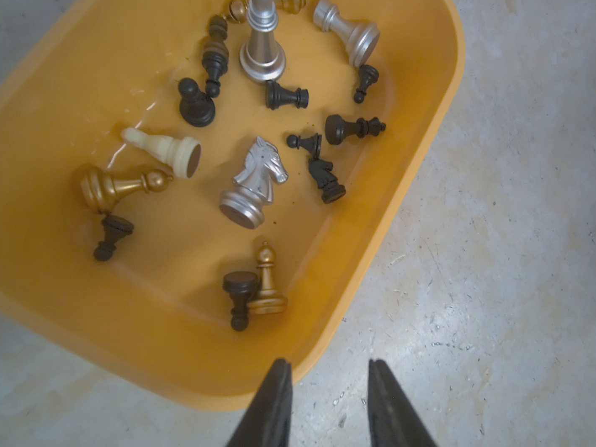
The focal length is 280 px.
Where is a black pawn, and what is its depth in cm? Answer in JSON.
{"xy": [117, 227], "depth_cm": 15.9}
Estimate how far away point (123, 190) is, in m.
0.16
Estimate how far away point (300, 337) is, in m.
0.14
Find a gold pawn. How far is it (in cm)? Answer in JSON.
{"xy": [268, 302], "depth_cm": 16.6}
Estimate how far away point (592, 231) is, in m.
0.27
